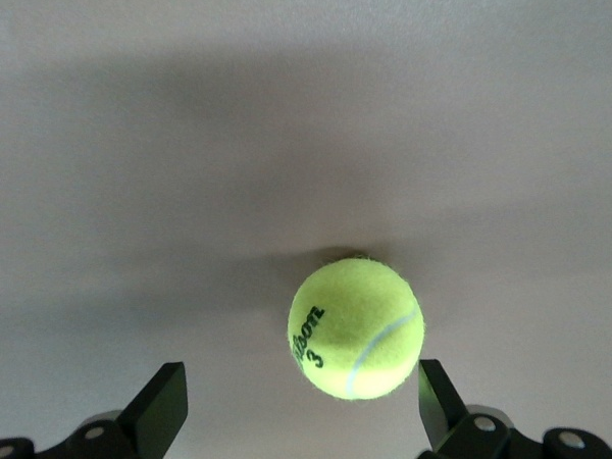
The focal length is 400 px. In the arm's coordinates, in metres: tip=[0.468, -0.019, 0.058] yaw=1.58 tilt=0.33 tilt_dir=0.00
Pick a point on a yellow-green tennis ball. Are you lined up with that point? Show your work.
Yellow-green tennis ball: at (357, 319)
Going straight down, the gripper lands at: (304, 335)
Gap right in the picture ≈ 0.023 m
Gap up in the picture ≈ 0.010 m
Picture right, in the arm's axes = (cos(yaw), sin(yaw)) = (cos(1.58), sin(1.58)) = (-0.009, 1.000)
Picture up, in the arm's axes = (-sin(yaw), cos(yaw)) = (-1.000, -0.009)
Move = gap right · picture right + gap up · picture up = 0.023 · (-0.009, 1.000) + 0.010 · (-1.000, -0.009) = (-0.010, 0.023) m
New position = tip + move = (0.468, -0.019) + (-0.010, 0.023) = (0.458, 0.004) m
Length of the move = √((-0.010)² + 0.023²) = 0.025 m
Lined up (within 0.02 m)? 0.025 ≥ 0.02, so no
